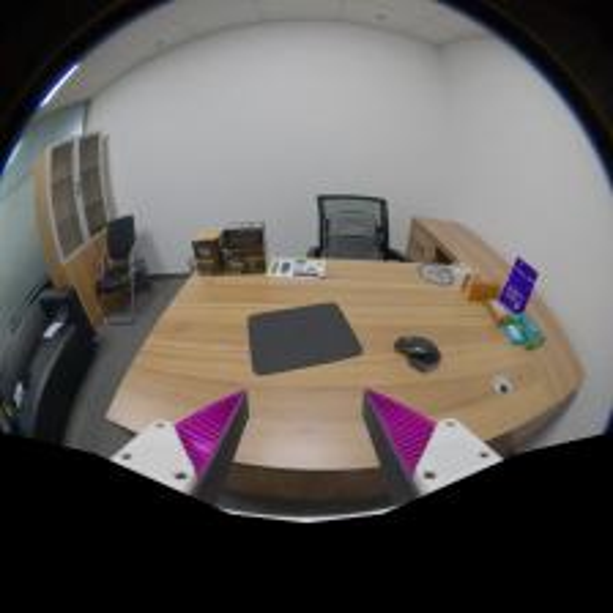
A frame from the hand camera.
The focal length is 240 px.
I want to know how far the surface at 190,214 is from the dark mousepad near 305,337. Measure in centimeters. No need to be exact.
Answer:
Around 190 cm, point to point.
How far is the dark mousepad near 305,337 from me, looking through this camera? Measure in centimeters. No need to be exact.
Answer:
Roughly 58 cm from the viewpoint.
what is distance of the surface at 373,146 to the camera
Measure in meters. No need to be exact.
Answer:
It's 1.51 m away.
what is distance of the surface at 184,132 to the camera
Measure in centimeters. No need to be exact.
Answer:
It's 141 cm away.
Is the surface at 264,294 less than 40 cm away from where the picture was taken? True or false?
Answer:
False
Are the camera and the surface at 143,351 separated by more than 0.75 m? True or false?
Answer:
False
